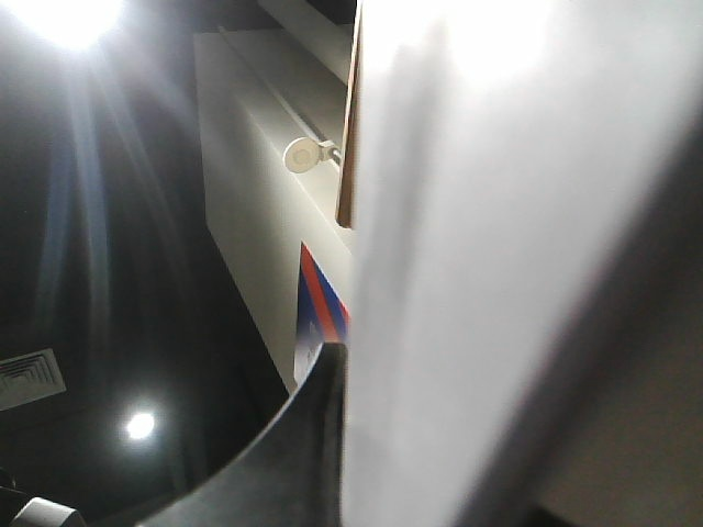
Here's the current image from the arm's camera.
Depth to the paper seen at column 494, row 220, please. 4.4 centimeters
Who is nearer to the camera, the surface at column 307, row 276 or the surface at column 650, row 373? the surface at column 650, row 373
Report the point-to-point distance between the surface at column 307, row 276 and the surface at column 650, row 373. 153.3 centimeters
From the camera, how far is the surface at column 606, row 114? 3.6 centimeters
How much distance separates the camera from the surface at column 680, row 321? 6.9 centimeters
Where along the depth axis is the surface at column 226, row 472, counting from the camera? 7.1 centimeters
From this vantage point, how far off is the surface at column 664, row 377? 8.9 centimeters
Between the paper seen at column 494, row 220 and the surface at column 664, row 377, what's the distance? 6.5 centimeters
